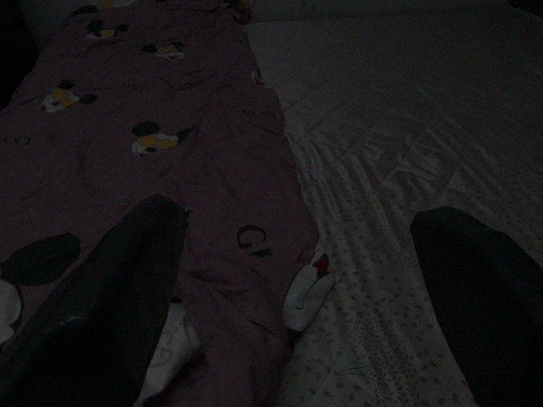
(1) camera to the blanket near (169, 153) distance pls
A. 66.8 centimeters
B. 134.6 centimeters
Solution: A
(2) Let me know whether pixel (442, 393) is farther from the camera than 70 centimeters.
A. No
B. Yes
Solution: A
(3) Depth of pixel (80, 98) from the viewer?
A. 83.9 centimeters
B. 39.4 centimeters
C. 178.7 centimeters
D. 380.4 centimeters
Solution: A
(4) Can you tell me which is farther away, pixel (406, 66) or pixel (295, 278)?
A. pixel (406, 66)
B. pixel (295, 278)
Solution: A
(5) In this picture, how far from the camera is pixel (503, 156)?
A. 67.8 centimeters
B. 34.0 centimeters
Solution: A
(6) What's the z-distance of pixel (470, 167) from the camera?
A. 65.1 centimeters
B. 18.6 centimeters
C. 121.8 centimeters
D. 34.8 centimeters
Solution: A
